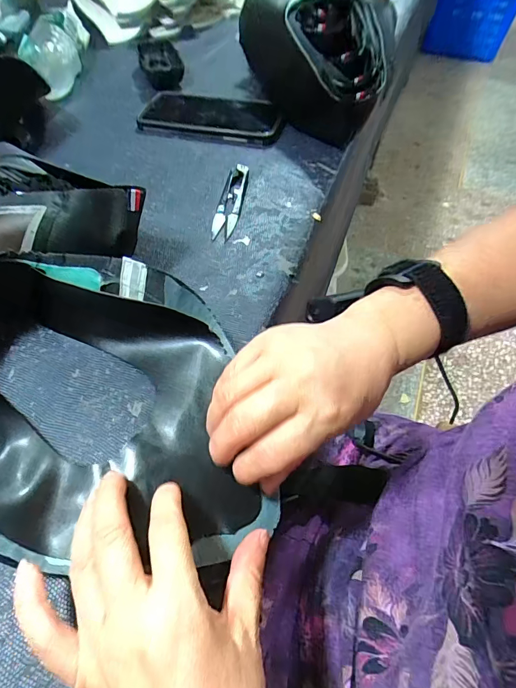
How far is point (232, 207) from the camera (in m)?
0.37
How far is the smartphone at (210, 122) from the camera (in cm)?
47.1
